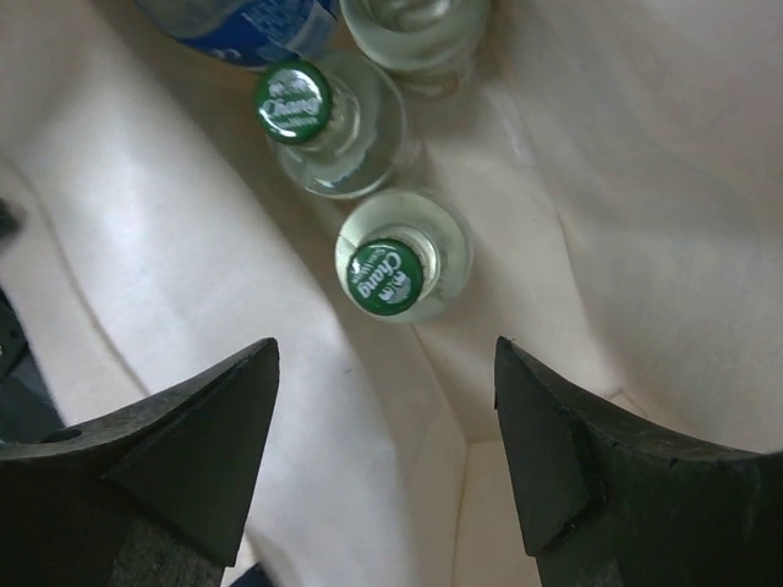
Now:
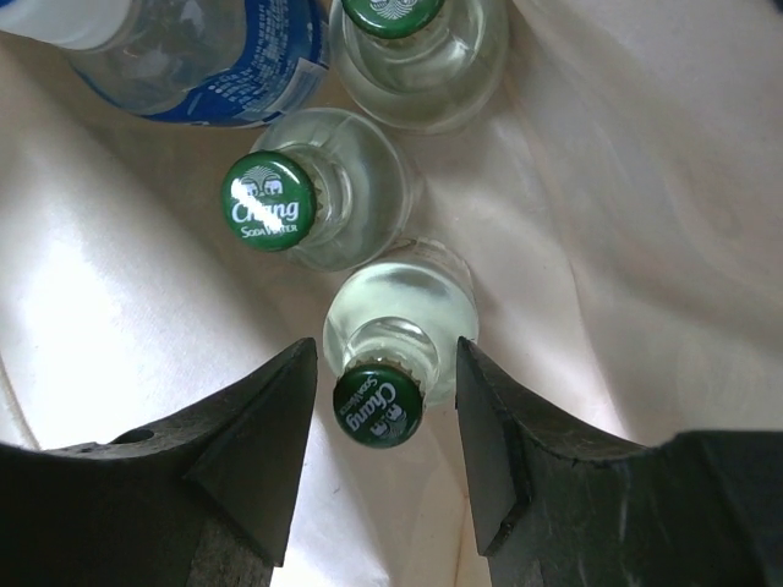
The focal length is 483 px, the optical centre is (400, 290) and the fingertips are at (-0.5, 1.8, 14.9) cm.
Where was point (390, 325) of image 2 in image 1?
[394, 228]
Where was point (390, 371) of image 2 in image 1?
[395, 244]
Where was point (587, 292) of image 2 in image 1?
[575, 240]
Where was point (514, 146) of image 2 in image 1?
[503, 107]
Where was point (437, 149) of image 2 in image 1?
[434, 114]
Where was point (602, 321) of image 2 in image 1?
[589, 263]
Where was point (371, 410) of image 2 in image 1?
[379, 277]
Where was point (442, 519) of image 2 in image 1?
[446, 456]
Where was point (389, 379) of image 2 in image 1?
[395, 250]
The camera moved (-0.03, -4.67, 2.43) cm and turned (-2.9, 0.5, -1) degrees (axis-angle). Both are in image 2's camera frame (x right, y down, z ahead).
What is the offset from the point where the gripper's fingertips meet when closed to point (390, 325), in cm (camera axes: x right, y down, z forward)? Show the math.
In image 1: (394, 228)
Lens distortion: small
With the camera's turn undone = (394, 228) rotated by (2.9, -0.5, 1) degrees = (391, 203)
Parallax in y = 203 - 325 = -122 px
Pixels from centre = 203 - 290 = -87 px
Depth = (focal length * move down - pixels from centre * move ahead) / parallax = (483 * (-4.67) - (-87) * 2.43) / (-122) = (-2255.61 - (-211.41)) / (-122) = -2044.2 / (-122) = 16.8 cm
Right of the camera = (x - centre x) * depth / focal length = (390 - 400) * 16.8 / 483 = -0.3 cm
Down from the camera = (y - centre y) * depth / focal length = (325 - 290) * 16.8 / 483 = 1.2 cm
From the fingertips = (right, down, depth) - fingertips = (-0.3, 1.2, 16.8) - (-0.5, 1.8, 14.9) = (0.2, -0.6, 1.9) cm
Would the fingertips close on that exact spot? no
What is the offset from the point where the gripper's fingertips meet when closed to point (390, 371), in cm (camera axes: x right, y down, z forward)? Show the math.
In image 1: (395, 244)
Lens distortion: small
With the camera's turn undone = (395, 244) rotated by (2.9, -0.5, 1) degrees = (392, 219)
Parallax in y = 219 - 371 = -152 px
Pixels from centre = 219 - 290 = -71 px
Depth = (focal length * move down - pixels from centre * move ahead) / parallax = (483 * (-4.67) - (-71) * 2.43) / (-152) = (-2255.61 - (-172.53)) / (-152) = -2083.08 / (-152) = 13.7 cm
Right of the camera = (x - centre x) * depth / focal length = (390 - 400) * 13.7 / 483 = -0.3 cm
Down from the camera = (y - centre y) * depth / focal length = (371 - 290) * 13.7 / 483 = 2.3 cm
From the fingertips = (right, down, depth) - fingertips = (-0.3, 2.3, 13.7) - (-0.5, 1.8, 14.9) = (0.2, 0.5, -1.2) cm
Would the fingertips close on that exact spot? yes
